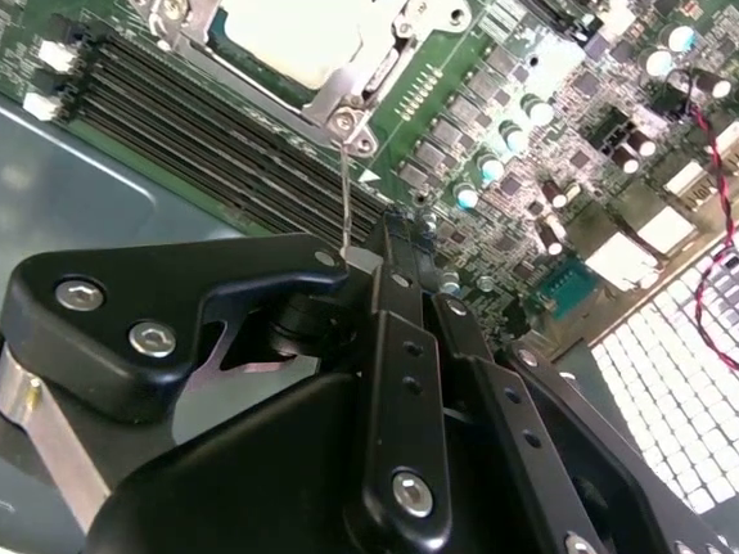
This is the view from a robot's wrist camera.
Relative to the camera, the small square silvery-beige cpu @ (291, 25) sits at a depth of 17 centimeters.
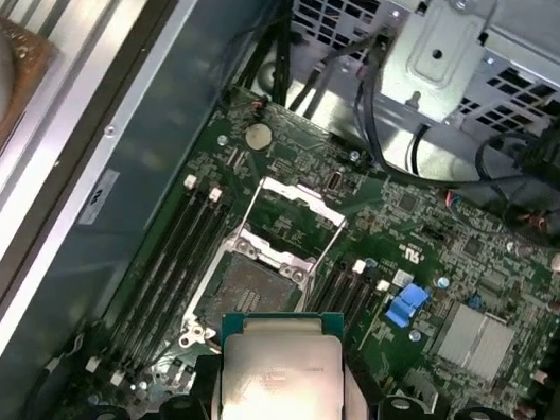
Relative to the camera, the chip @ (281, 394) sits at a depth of 15 centimeters.
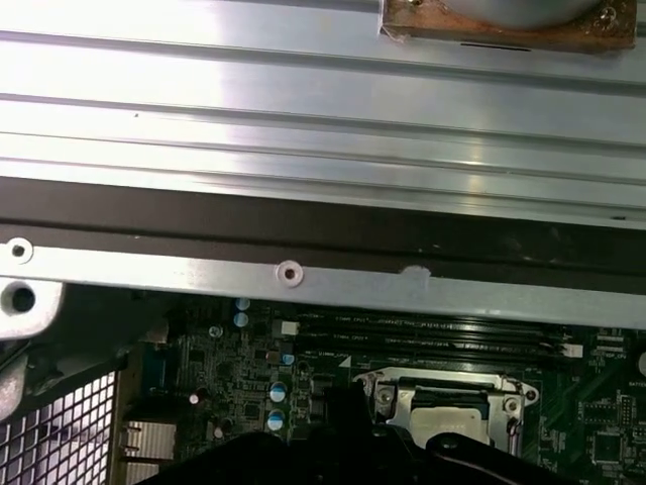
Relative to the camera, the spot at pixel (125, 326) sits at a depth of 14 centimeters.
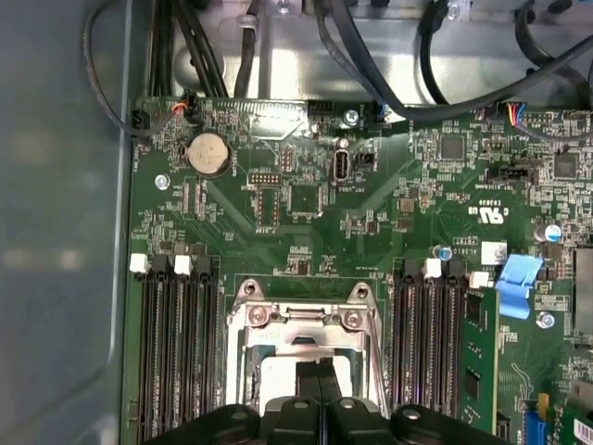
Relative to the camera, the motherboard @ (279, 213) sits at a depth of 18 centimeters.
